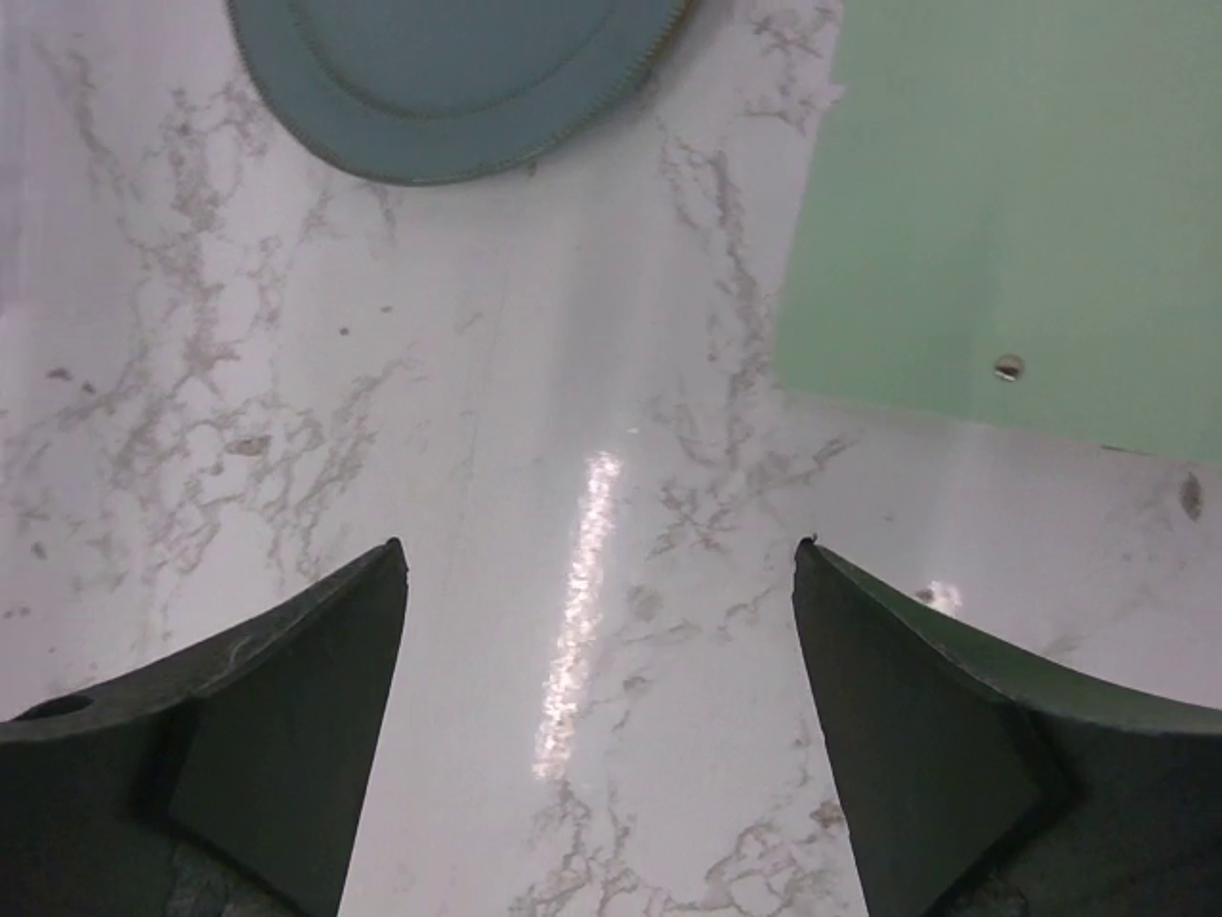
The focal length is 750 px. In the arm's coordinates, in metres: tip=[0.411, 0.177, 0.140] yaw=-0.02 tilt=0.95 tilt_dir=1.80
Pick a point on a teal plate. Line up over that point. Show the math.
Teal plate: pixel (401, 90)
Going straight down, the gripper lands at: (714, 532)
Offset right in the picture ≈ -0.119 m
Offset up in the picture ≈ 0.174 m
Picture right, in the arm's axes = (cos(yaw), sin(yaw)) = (cos(-0.02), sin(-0.02)) = (1.000, -0.020)
Picture up, in the arm's axes = (-sin(yaw), cos(yaw)) = (0.020, 1.000)
Move = offset right × picture right + offset up × picture up = -0.119 × (1.000, -0.020) + 0.174 × (0.020, 1.000) = (-0.116, 0.176) m
New position = tip + move = (0.411, 0.177) + (-0.116, 0.176) = (0.295, 0.353) m
Distance to move = √((-0.116)² + 0.176²) = 0.211 m
Already lined up (within 0.02 m)? 0.211 ≥ 0.02, so no
